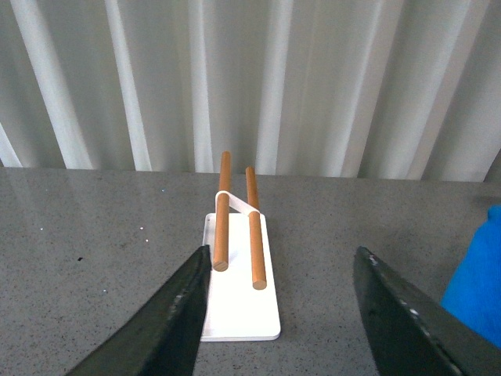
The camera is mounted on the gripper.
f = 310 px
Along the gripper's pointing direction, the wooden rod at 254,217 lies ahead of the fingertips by 262 mm.
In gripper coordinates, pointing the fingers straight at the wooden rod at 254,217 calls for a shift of 3 mm to the left and 163 mm down.
